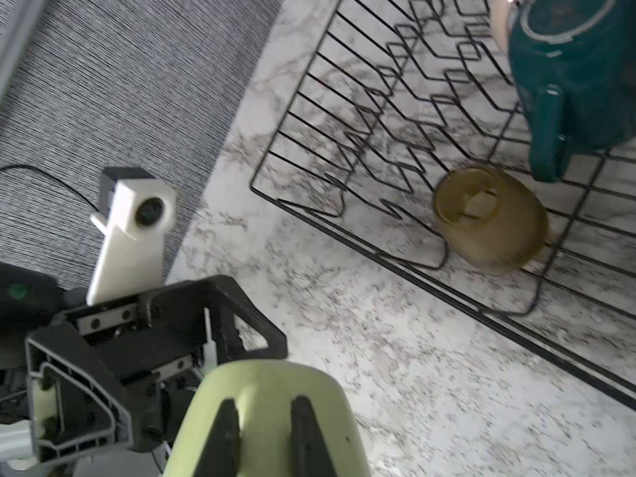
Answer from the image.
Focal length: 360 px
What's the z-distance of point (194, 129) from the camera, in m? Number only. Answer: 0.750
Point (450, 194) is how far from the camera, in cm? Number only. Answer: 29.3
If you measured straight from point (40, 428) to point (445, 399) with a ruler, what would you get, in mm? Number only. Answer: 316
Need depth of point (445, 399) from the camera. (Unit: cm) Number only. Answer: 35.5
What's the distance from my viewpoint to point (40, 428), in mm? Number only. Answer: 169
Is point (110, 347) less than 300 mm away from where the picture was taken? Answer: Yes
